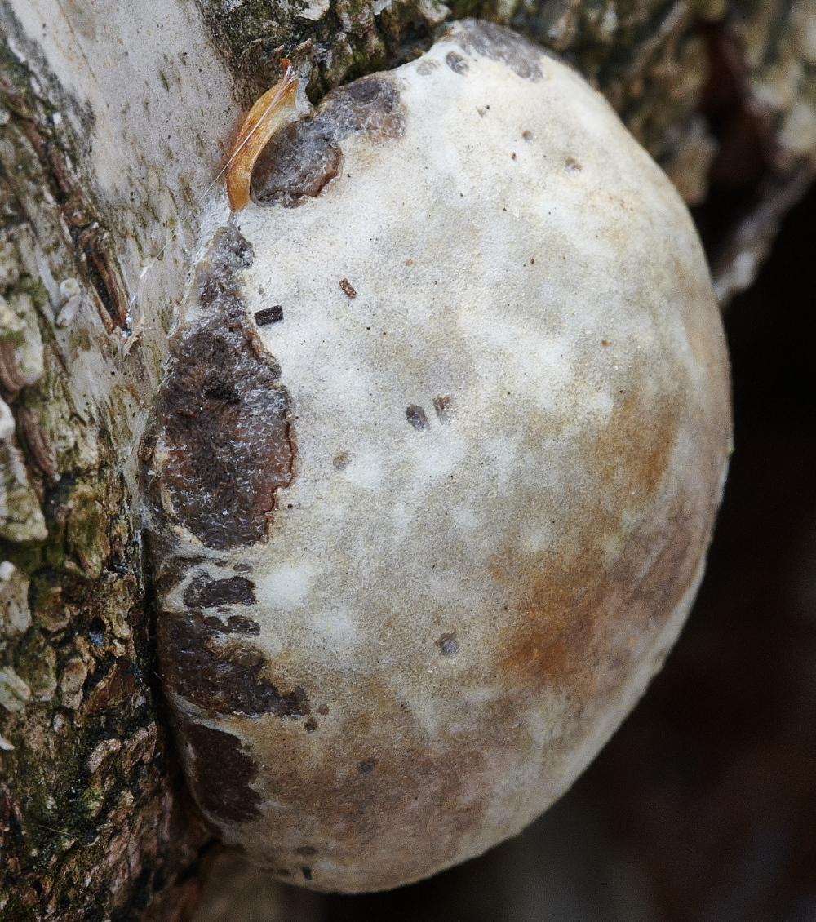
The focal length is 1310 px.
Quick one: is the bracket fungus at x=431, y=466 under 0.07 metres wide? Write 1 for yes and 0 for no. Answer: 1
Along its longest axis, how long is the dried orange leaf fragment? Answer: I'd guess 0.011 metres.
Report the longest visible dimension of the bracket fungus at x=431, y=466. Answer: That's around 0.064 metres.
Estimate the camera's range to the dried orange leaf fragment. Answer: Looks like 0.096 metres.
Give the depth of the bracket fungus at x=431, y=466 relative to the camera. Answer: Maybe 0.094 metres.
